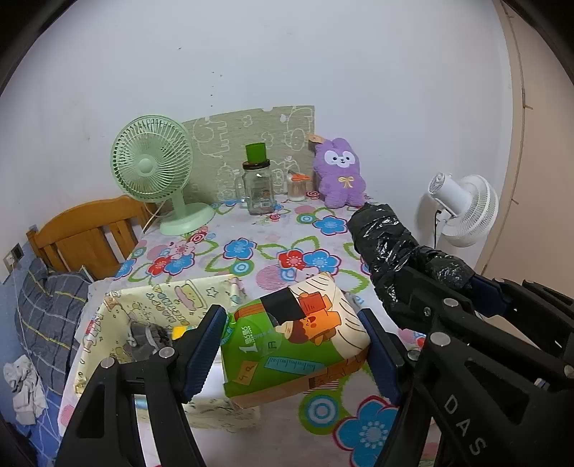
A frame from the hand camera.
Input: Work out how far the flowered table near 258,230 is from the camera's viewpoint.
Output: ~52.0 cm
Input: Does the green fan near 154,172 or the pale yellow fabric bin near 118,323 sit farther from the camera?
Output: the green fan
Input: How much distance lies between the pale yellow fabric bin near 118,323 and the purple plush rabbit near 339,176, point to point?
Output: ~58.7 cm
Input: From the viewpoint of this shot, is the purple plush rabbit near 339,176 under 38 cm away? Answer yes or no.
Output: no
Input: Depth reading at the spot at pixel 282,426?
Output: ~18.5 cm
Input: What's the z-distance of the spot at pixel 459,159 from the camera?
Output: ~67.4 cm
